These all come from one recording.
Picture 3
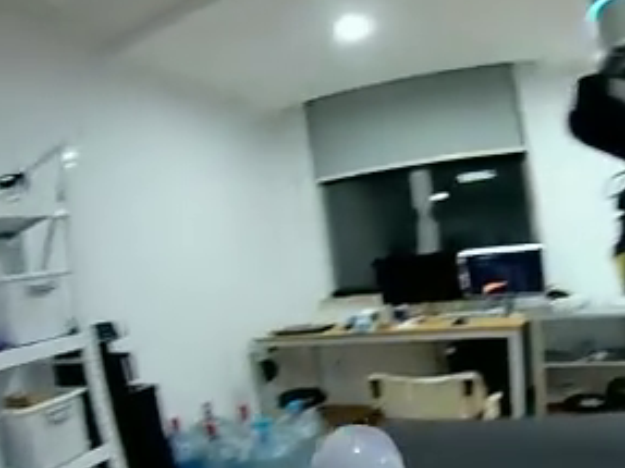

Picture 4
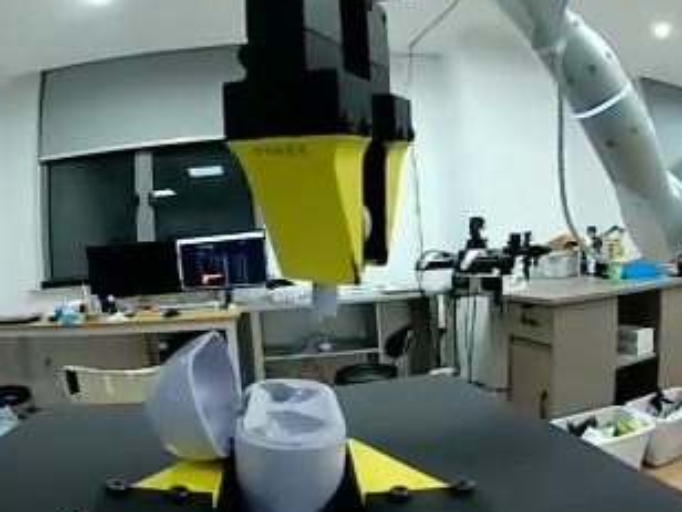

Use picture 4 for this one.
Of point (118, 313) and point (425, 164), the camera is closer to point (118, 313).
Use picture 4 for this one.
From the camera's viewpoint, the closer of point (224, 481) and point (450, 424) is point (224, 481).
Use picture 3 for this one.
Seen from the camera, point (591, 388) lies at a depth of 7.4 feet.
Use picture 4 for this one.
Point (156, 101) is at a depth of 9.5 feet.
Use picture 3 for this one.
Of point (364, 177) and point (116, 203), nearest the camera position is point (116, 203).
